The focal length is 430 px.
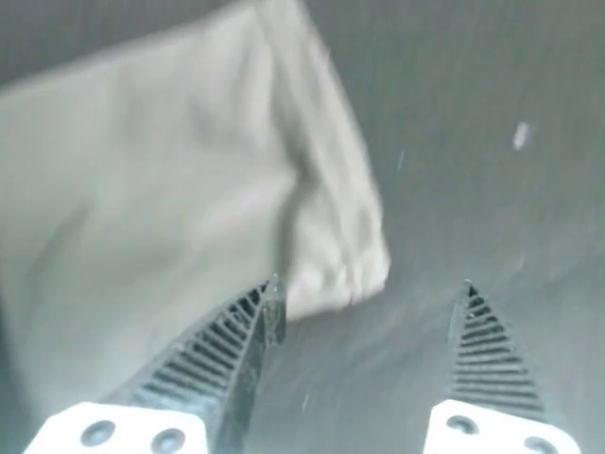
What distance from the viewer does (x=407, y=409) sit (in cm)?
21.8

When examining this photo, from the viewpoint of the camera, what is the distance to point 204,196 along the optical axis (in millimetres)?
224

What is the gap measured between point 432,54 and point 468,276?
4.94 inches

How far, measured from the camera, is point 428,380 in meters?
0.220

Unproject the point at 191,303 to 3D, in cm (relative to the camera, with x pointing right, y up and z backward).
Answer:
(-6.3, -3.9, -21.8)

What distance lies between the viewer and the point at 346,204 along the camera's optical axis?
228 mm

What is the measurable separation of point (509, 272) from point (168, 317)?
18.0 centimetres

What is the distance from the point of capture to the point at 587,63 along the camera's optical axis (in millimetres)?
247

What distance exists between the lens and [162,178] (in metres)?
0.224

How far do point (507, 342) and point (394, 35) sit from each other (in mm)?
198

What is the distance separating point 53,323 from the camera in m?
0.213

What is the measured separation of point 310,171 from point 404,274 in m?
0.074

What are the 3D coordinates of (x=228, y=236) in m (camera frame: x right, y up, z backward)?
(-0.045, -0.005, -0.222)

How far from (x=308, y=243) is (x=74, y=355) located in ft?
0.422

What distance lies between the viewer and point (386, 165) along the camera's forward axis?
23.2cm

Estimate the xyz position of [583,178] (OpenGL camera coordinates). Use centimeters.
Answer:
(15.0, 2.7, -23.8)

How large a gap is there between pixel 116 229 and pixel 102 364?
6.7 cm

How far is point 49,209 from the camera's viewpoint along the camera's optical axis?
8.60 inches
